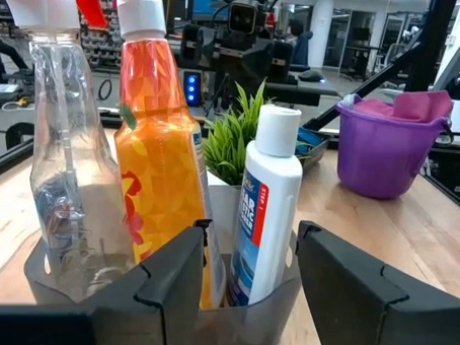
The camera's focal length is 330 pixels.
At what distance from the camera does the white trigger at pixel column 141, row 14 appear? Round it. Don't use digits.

twenty-three centimetres

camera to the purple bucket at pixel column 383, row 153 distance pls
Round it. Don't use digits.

forty-eight centimetres

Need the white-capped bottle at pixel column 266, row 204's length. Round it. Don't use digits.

fourteen centimetres

